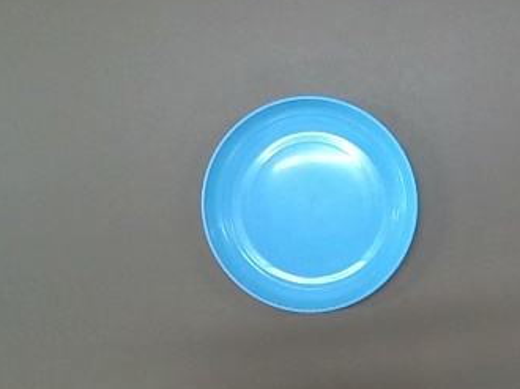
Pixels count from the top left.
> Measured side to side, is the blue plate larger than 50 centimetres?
No
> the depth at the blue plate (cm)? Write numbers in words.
Fifty-eight centimetres
